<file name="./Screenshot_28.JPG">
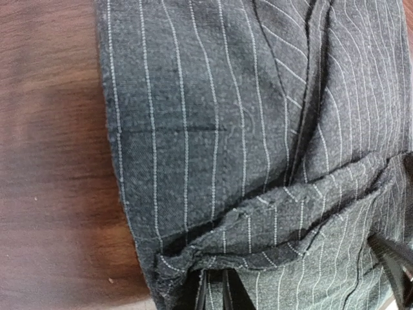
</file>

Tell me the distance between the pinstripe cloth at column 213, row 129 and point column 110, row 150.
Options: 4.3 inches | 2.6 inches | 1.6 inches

1.6 inches

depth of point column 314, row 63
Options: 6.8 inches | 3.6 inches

3.6 inches

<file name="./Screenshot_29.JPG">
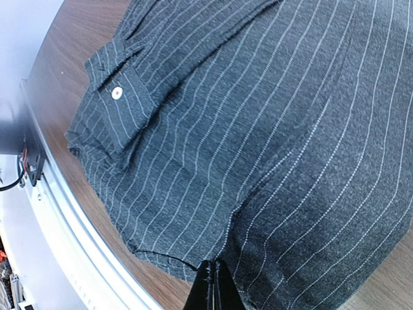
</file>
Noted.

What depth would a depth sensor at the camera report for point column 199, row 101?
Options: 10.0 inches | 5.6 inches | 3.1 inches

5.6 inches

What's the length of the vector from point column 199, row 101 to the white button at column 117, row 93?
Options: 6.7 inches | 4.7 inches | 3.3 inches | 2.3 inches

3.3 inches

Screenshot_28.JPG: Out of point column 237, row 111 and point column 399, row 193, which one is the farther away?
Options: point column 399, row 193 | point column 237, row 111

point column 399, row 193

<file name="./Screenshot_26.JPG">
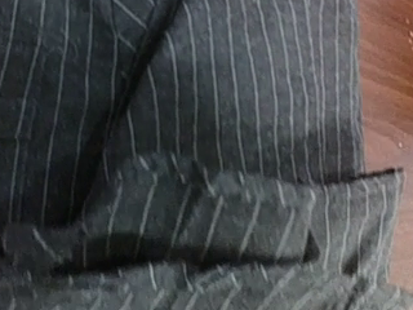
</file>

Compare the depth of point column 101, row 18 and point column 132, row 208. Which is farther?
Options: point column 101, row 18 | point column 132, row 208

point column 101, row 18

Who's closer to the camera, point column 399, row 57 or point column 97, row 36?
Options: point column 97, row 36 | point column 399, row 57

point column 97, row 36

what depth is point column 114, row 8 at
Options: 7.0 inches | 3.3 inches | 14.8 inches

7.0 inches

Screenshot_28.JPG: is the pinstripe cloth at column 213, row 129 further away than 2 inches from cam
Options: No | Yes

Yes

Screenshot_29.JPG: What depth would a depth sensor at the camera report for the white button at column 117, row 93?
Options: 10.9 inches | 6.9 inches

6.9 inches

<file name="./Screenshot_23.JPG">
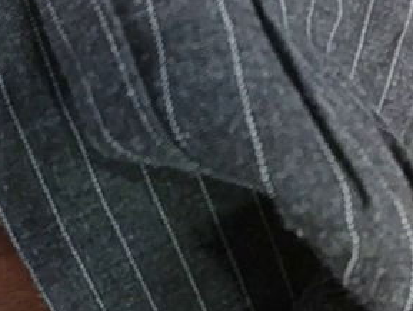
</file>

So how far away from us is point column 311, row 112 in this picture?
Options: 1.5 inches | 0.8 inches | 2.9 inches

2.9 inches

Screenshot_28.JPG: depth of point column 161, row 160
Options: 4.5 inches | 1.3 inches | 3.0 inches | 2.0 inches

3.0 inches

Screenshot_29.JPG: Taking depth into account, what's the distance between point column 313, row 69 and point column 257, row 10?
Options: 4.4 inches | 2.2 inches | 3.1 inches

2.2 inches

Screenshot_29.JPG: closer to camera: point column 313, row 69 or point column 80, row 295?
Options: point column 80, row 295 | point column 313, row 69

point column 313, row 69

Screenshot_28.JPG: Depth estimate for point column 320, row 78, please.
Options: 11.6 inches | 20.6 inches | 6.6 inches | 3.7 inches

3.7 inches

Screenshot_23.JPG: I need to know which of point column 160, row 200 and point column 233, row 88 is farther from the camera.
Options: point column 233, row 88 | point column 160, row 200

point column 160, row 200

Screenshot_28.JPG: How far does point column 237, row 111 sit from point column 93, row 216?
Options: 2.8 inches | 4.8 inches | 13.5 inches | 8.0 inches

2.8 inches

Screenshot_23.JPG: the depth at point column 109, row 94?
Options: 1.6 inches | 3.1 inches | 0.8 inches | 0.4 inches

3.1 inches

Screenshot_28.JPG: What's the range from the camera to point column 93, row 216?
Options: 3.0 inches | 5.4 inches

3.0 inches

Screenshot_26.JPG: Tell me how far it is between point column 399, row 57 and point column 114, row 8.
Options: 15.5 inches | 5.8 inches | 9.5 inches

9.5 inches

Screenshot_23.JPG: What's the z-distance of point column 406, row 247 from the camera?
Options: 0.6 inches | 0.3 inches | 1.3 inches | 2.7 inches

2.7 inches

